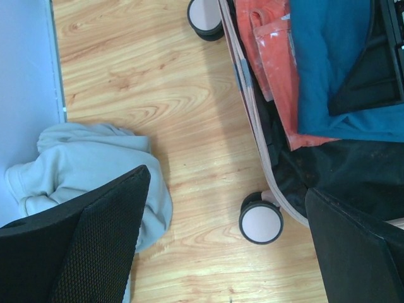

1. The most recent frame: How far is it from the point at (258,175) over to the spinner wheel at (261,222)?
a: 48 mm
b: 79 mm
b
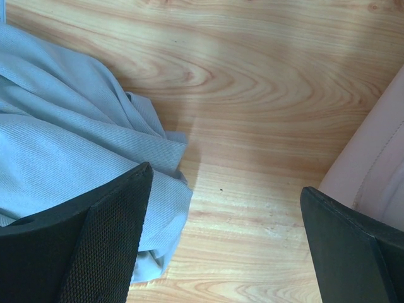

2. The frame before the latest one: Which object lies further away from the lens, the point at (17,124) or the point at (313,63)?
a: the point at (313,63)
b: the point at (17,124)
b
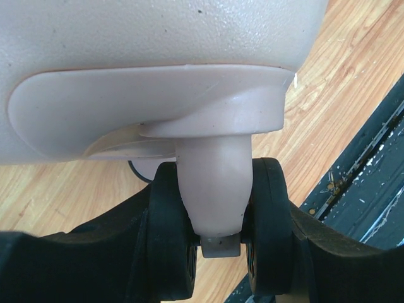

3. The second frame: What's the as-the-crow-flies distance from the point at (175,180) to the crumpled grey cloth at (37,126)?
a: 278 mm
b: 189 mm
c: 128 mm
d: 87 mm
d
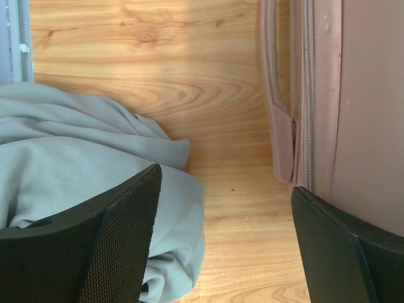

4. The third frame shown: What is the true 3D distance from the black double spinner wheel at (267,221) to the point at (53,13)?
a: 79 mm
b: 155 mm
a
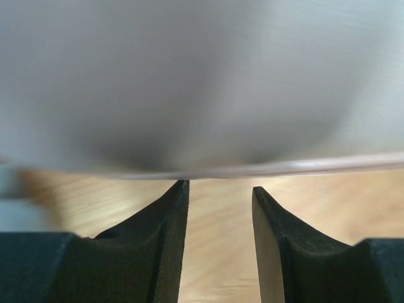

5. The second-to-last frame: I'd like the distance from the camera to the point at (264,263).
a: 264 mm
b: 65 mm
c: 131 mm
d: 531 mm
a
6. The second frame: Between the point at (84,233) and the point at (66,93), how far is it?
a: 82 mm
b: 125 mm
b
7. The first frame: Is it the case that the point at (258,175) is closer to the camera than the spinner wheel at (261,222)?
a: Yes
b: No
b
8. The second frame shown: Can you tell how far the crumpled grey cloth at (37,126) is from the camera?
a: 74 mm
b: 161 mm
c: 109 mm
b
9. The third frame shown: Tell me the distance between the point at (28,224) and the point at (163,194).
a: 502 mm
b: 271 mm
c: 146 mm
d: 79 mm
b
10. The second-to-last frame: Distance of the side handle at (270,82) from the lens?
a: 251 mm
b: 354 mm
a
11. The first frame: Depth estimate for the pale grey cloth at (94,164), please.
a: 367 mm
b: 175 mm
a
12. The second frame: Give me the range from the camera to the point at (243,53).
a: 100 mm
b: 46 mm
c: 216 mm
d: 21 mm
c
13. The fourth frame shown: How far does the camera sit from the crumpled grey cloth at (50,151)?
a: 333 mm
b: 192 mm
b
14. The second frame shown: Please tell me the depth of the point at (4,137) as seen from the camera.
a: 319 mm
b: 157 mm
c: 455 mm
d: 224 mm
b
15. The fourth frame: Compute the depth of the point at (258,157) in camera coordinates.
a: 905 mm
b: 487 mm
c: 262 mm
c
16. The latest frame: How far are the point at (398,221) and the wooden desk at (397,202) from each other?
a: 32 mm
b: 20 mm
b
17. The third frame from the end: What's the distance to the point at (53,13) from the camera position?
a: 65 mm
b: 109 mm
a
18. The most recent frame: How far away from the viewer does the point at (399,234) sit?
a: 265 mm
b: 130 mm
a
